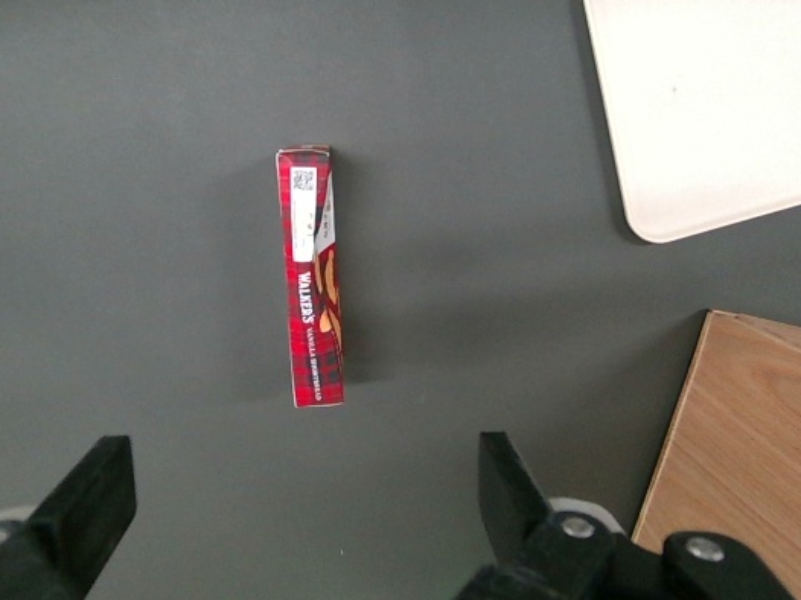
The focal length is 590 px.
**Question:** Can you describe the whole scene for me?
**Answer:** A red tartan box of Walker's vanilla shortbread lies on a plain gray surface. A pale, round-cornered tray-like object is partly visible at the upper right, and a wooden item with a light edge sits at the lower right. Black gripper fingers reach in from the bottom of the view.

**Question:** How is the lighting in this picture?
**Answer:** The lighting is soft and somewhat dim, with blurry shadows falling on the surface around the objects.

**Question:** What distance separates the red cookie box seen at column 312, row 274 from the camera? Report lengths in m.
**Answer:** 0.461

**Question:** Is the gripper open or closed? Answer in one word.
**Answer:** Open

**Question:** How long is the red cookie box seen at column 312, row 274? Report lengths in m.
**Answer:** 0.212

